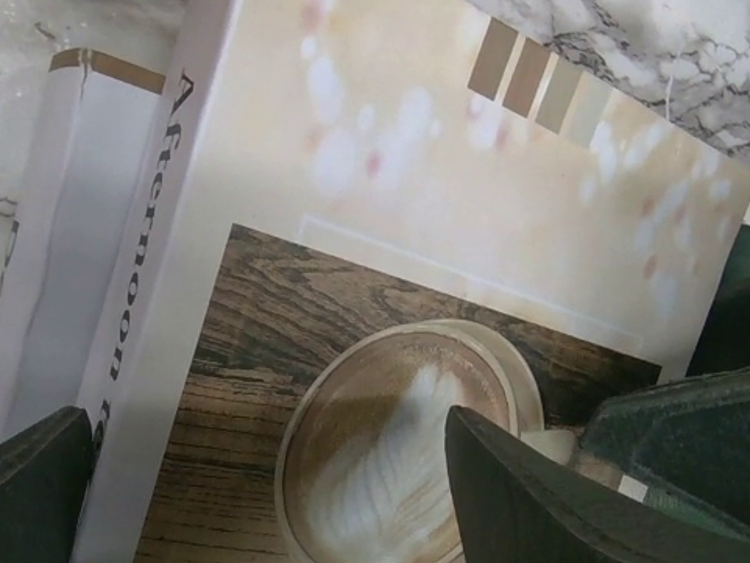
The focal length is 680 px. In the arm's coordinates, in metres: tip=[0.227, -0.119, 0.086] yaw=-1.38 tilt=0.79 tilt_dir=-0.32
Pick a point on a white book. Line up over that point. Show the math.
White book: at (429, 230)
Going straight down, the gripper lands at: (268, 420)
Gap right in the picture: about 0.032 m
Gap up in the picture: about 0.042 m
Picture right, in the arm's axes = (cos(yaw), sin(yaw)) = (cos(-1.38), sin(-1.38)) = (0.190, -0.982)
Picture up, in the arm's axes = (-sin(yaw), cos(yaw)) = (0.982, 0.190)
Move = gap right * picture right + gap up * picture up = 0.032 * (0.190, -0.982) + 0.042 * (0.982, 0.190) = (0.047, -0.023) m
Target = tip + move = (0.227, -0.119) + (0.047, -0.023) = (0.274, -0.142) m
Length of the move = sqrt(0.047^2 + (-0.023)^2) = 0.052 m
Lined up to begin with (within 0.02 m)? 0.052 >= 0.02, so no
